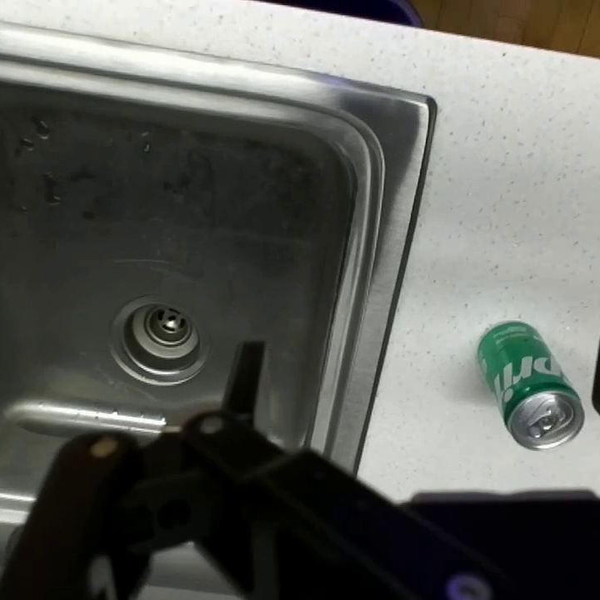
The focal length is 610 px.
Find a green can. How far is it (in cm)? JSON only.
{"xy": [540, 405], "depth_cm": 44.0}
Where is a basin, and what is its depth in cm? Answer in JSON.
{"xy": [96, 207], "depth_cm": 61.8}
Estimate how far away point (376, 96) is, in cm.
44.2
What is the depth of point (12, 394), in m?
0.701
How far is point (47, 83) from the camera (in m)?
0.448
